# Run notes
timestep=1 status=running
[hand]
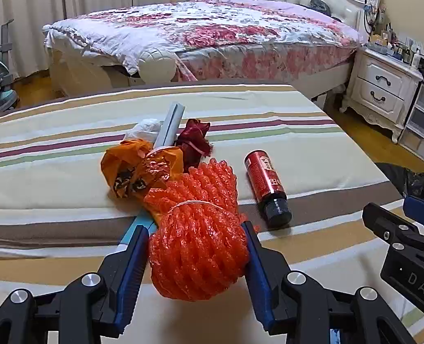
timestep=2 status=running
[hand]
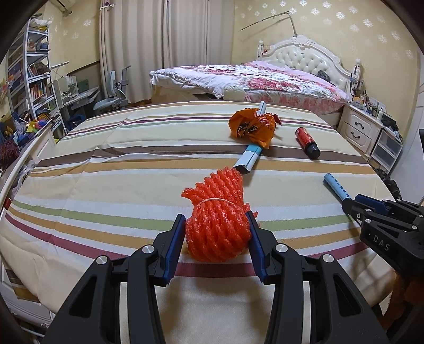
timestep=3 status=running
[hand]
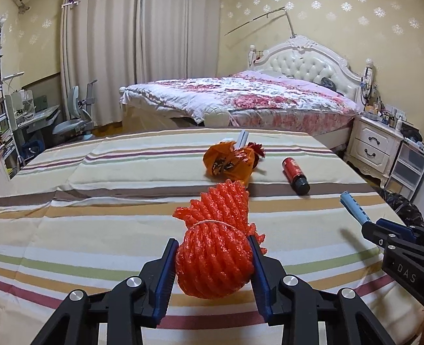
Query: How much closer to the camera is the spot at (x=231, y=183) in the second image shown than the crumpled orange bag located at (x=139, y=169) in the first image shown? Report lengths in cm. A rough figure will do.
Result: 5 cm
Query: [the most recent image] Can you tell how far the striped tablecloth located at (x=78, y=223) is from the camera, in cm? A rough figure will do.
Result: 20 cm
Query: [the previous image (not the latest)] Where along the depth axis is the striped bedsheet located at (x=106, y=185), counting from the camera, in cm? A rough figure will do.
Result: 18 cm
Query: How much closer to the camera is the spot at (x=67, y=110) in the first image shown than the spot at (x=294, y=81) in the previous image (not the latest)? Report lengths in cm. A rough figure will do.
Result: 72 cm
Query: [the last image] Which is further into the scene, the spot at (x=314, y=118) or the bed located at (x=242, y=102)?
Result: the spot at (x=314, y=118)
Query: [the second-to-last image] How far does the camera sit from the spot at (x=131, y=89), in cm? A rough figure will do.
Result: 220 cm
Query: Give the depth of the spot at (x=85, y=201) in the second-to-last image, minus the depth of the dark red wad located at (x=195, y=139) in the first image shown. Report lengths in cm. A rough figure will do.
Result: -7 cm
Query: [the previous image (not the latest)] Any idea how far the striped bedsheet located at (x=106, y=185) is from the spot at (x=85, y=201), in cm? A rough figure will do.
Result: 4 cm
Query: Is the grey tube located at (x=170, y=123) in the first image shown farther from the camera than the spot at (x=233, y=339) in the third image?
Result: yes
